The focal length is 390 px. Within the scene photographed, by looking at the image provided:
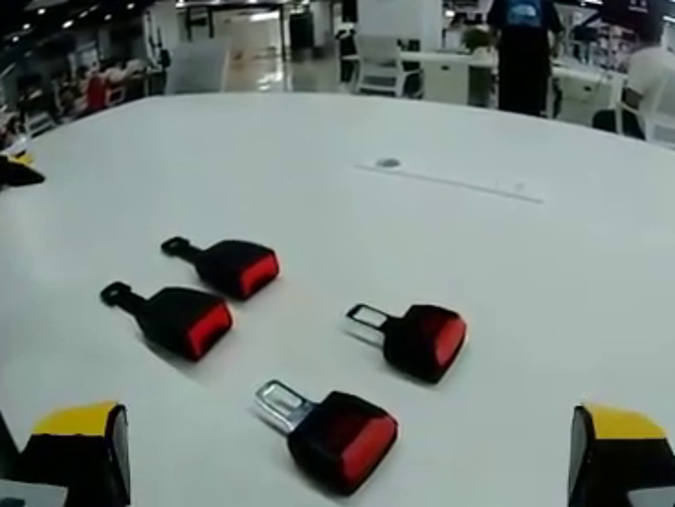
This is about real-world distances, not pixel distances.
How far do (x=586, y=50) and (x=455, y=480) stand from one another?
4669mm

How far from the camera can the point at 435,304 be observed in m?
0.339

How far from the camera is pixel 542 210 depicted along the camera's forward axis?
48.6cm

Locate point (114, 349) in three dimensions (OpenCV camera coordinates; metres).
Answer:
(-0.198, 0.087, 0.297)

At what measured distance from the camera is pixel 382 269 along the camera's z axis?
15.33 inches

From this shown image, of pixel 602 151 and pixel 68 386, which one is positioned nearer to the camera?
pixel 68 386

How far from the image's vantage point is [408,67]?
312.9 cm

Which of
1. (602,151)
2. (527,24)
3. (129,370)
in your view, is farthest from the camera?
(527,24)

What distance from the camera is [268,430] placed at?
0.235 m

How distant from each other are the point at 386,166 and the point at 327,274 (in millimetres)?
325

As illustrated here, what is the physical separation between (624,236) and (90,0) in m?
7.487

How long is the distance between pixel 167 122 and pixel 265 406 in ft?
3.848

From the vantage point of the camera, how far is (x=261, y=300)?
13.95 inches

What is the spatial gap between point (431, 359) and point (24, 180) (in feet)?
1.222

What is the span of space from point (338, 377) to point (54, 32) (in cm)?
717.1

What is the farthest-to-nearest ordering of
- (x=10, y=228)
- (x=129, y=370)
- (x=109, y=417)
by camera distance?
1. (x=10, y=228)
2. (x=129, y=370)
3. (x=109, y=417)

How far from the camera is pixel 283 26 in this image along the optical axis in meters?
5.482

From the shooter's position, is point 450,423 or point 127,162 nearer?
point 450,423

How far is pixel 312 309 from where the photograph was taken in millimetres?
341

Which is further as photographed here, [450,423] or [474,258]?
[474,258]

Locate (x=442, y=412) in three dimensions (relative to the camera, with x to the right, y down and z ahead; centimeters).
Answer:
(7.1, 10.8, 24.0)

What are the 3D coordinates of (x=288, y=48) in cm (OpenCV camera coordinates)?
(-76.4, -322.6, 549.3)

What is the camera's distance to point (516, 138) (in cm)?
79.4
